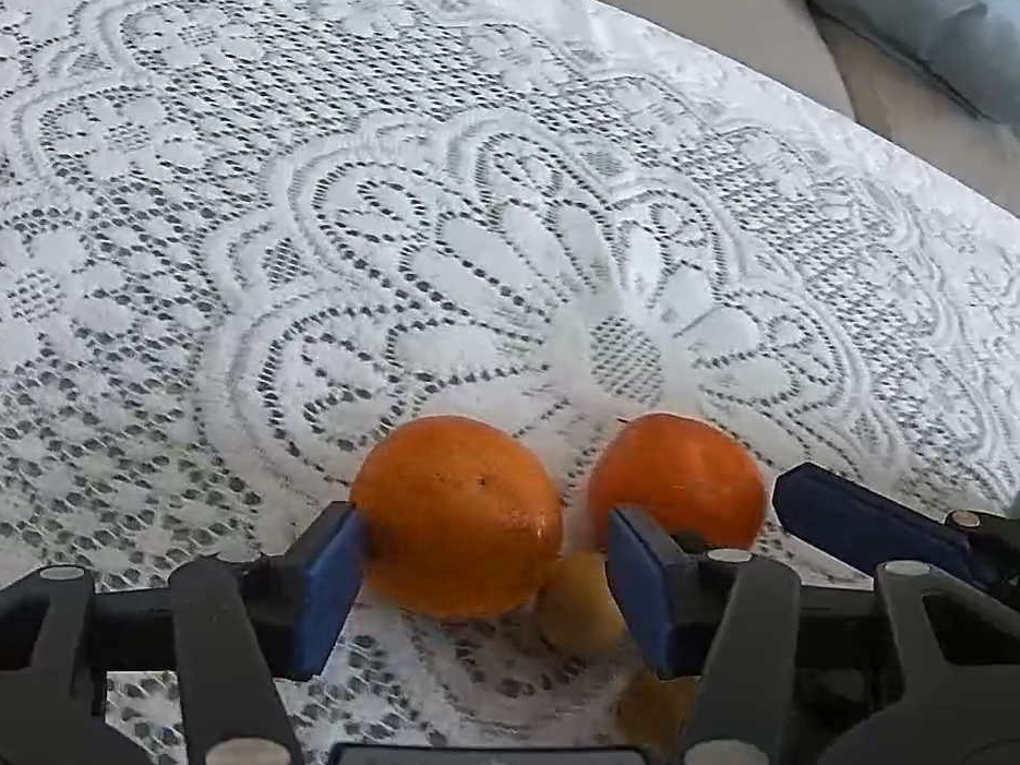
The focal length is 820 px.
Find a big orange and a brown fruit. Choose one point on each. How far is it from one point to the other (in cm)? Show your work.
Big orange: pixel (464, 514), depth ≈ 15.7 cm
Brown fruit: pixel (579, 618), depth ≈ 17.9 cm
Difference in the image plane ≈ 4.0 cm
Depth difference = 17.9 - 15.7 = 2.2 cm
Distance = √(difference in the image plane² + depth difference²) = √(4.0² + 2.2²) = 4.6 cm
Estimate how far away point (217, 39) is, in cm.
29.3
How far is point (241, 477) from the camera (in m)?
0.186
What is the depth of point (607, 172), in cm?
33.0
